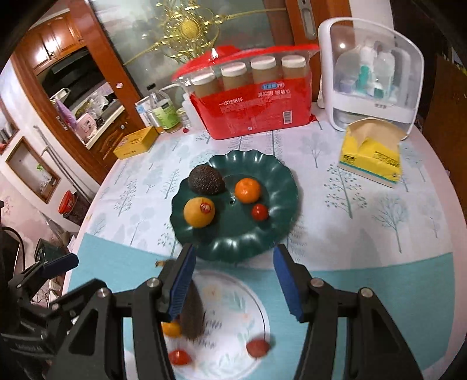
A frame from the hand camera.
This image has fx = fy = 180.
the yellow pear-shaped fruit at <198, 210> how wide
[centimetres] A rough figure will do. Around 5 centimetres across.
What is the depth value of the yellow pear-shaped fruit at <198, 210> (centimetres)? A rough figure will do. Estimated at 29 centimetres.
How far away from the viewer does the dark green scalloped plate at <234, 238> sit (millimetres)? Its depth is about 293 millimetres.
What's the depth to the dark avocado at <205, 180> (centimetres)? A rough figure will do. 32 centimetres or so.
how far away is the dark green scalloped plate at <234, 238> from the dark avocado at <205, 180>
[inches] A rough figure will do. Best guess: 5 inches.
